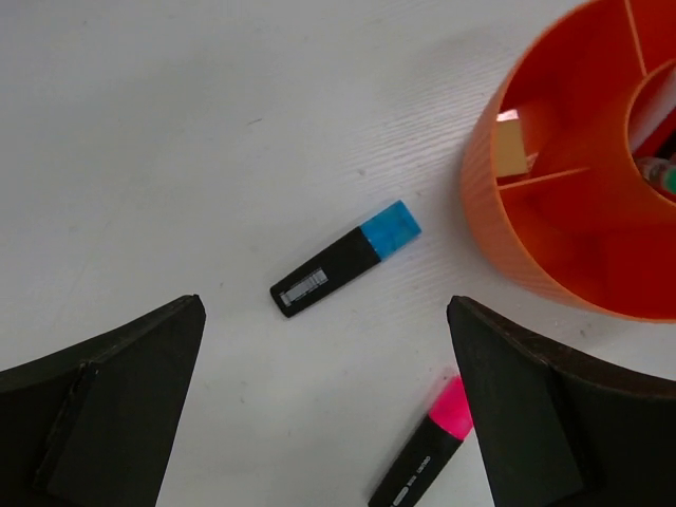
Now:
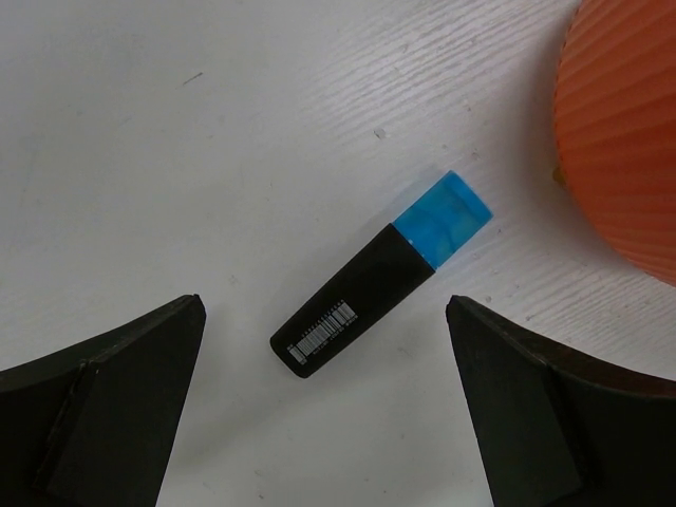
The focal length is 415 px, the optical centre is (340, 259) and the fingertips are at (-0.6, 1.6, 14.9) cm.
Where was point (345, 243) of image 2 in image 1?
[329, 236]
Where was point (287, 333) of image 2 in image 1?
[282, 285]
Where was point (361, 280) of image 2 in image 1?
[334, 258]
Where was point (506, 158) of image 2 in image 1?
[437, 199]
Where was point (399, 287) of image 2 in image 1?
[357, 266]
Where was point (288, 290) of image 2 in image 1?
[287, 260]
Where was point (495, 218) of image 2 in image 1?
[425, 234]
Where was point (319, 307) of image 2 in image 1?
[304, 271]
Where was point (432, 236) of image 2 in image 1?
[383, 238]
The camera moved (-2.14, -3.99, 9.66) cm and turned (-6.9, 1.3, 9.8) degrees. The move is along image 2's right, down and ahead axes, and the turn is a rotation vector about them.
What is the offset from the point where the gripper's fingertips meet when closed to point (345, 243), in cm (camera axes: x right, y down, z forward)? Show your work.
In image 1: (329, 236)
Lens distortion: small
Corrected for the turn = (329, 236) rotated by (6.9, -1.3, -9.8) degrees = (311, 189)
Disparity in y = 189 - 243 = -54 px
Pixels from centre = 189 - 259 = -70 px
Depth = (focal length × move down - pixels from centre × move ahead) / disparity = (415 × (-3.99) - (-70) × 9.66) / (-54) = (-1655.85 - (-676.2)) / (-54) = -979.65 / (-54) = 18.1 cm
Right of the camera = (x - centre x) × depth / focal length = (345 - 340) × 18.1 / 415 = 0.2 cm
Down from the camera = (y - centre y) × depth / focal length = (243 - 259) × 18.1 / 415 = -0.7 cm
From the fingertips = (right, down, depth) - fingertips = (0.2, -0.7, 18.1) - (-0.6, 1.6, 14.9) = (0.8, -2.3, 3.2) cm
Between the fingers? no
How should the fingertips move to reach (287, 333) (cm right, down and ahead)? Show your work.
In image 1: (282, 285)
Lens distortion: small
Corrected for the turn = (282, 285) rotated by (6.9, -1.3, -9.8) degrees = (274, 246)
Disparity in y = 246 - 333 = -87 px
Pixels from centre = 246 - 259 = -13 px
Depth = (focal length × move down - pixels from centre × move ahead) / disparity = (415 × (-3.99) - (-13) × 9.66) / (-87) = (-1655.85 - (-125.58)) / (-87) = -1530.27 / (-87) = 17.6 cm
Right of the camera = (x - centre x) × depth / focal length = (287 - 340) × 17.6 / 415 = -2.2 cm
Down from the camera = (y - centre y) × depth / focal length = (333 - 259) × 17.6 / 415 = 3.1 cm
From the fingertips = (right, down, depth) - fingertips = (-2.2, 3.1, 17.6) - (-0.6, 1.6, 14.9) = (-1.6, 1.5, 2.7) cm
Between the fingers? no
